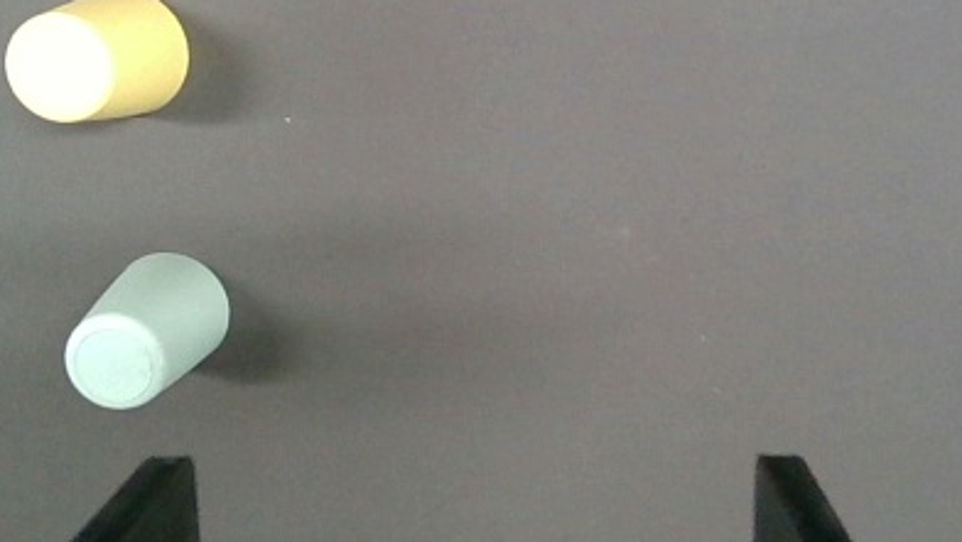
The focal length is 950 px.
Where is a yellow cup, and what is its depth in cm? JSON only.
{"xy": [106, 55], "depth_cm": 48.8}
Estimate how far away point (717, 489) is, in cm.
62.8
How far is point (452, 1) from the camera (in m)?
0.56
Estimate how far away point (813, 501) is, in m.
0.13
